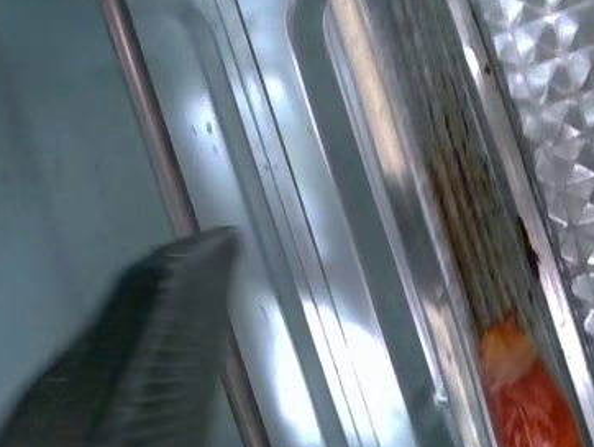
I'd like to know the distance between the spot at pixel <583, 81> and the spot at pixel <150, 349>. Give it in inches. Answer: around 9.9 inches
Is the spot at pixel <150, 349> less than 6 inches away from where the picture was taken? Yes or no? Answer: yes
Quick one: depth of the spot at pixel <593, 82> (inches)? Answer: around 10.4 inches
